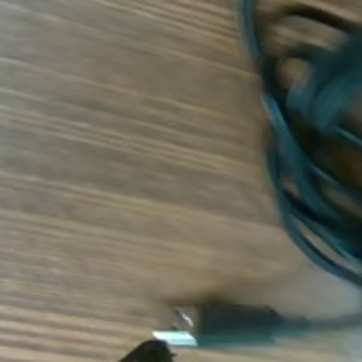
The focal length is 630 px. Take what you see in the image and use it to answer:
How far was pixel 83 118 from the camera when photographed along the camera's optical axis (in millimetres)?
195

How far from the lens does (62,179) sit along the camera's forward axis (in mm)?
202

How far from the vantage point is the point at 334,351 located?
23.2cm

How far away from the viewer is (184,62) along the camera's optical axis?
18.9cm

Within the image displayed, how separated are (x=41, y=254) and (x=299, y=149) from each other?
0.289 ft

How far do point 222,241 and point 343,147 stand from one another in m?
0.051

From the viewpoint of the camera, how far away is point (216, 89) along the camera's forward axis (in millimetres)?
192

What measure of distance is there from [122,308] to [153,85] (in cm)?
7.8

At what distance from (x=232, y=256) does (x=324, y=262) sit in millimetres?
32

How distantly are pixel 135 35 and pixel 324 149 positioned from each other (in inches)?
2.68

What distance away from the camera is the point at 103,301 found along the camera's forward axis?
0.721 ft

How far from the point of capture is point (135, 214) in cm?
20.8

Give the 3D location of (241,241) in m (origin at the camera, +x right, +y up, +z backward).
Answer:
(0.021, -0.020, -0.212)

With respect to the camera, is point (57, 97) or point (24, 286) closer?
point (57, 97)

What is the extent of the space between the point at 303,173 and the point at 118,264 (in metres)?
0.067

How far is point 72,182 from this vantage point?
20.3 centimetres

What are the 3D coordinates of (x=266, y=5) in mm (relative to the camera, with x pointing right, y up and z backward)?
(25, 52, -182)

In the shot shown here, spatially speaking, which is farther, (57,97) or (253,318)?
(253,318)

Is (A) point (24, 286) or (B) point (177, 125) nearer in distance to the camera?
(B) point (177, 125)

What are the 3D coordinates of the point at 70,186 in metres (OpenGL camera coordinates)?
(-0.032, -0.001, -0.203)

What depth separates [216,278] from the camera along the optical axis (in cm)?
21.8
